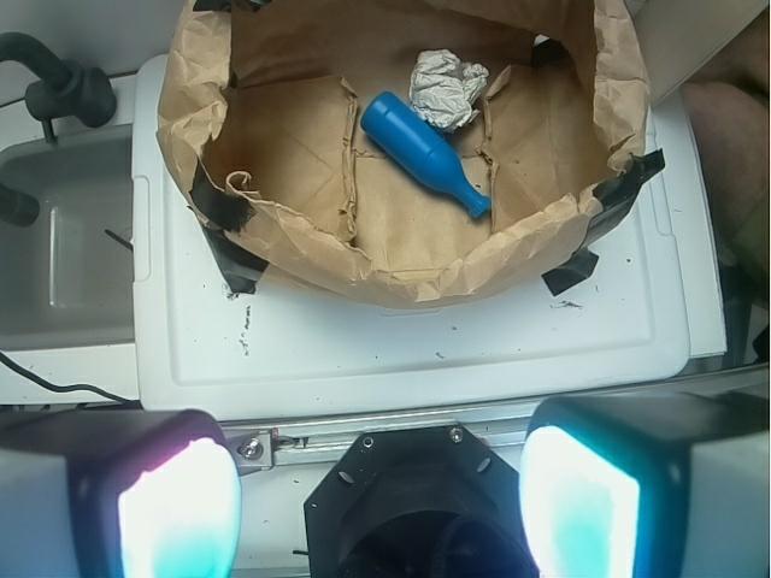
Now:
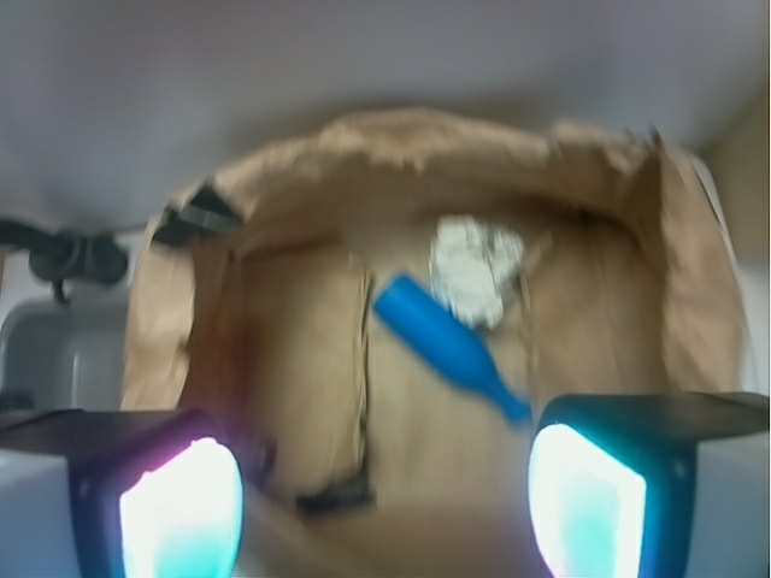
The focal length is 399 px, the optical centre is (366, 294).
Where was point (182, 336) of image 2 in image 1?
[220, 83]
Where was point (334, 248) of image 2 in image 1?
[325, 78]
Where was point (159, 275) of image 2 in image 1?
[199, 35]
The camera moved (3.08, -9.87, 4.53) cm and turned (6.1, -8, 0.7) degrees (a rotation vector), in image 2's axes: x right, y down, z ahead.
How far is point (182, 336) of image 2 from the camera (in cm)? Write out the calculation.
In image 1: (220, 83)
Lens distortion: small
Without the rotation = (220, 83) rotated by (-6.1, 8, -0.7) degrees = (284, 143)
Disparity in y = 143 - 336 = -193 px
Pixels from centre = 143 - 294 = -151 px
Depth = (focal length * move down - pixels from centre * move ahead) / disparity = (399 * (-9.87) - (-151) * 4.53) / (-193) = (-3938.13 - (-684.03)) / (-193) = -3254.1 / (-193) = 16.9 cm
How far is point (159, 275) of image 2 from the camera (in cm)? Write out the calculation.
In image 1: (199, 35)
Lens distortion: too large to triangulate
Depth by eye: about 16.5 cm
